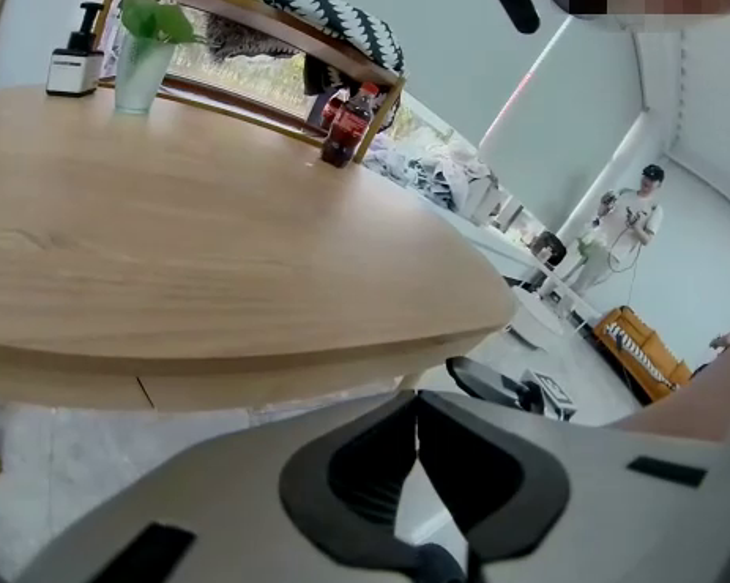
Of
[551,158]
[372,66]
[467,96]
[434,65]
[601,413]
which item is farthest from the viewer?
[551,158]

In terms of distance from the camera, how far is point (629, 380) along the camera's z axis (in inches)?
63.19

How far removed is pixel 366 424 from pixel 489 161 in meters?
1.607

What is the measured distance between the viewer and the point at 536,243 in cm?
199.0

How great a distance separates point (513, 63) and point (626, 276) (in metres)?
3.083

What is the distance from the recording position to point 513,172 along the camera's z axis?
131.3cm

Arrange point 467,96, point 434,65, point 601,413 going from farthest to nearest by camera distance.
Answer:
point 601,413
point 467,96
point 434,65

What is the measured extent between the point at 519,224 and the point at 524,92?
1.176 m

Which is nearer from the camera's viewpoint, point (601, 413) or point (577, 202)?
point (601, 413)

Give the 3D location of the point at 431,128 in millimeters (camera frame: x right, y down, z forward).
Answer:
(305, -836, 1025)

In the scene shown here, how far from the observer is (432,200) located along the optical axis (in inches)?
44.29

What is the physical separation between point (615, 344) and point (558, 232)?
4.759ft

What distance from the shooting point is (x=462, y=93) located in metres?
0.892

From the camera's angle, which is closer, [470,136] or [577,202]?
[470,136]

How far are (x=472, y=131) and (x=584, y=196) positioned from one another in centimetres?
183.4

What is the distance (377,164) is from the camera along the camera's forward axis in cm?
97.3

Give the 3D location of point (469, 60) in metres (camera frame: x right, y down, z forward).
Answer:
(0.433, -1.107, 0.770)

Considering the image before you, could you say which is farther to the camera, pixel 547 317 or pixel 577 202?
pixel 577 202

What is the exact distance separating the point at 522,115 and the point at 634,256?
107.97 inches

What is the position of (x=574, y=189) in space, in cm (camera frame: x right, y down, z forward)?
(197.5, -99.2, 161.1)

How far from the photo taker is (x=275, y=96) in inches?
35.52

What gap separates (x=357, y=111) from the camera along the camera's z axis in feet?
1.192

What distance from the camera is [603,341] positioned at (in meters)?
1.818
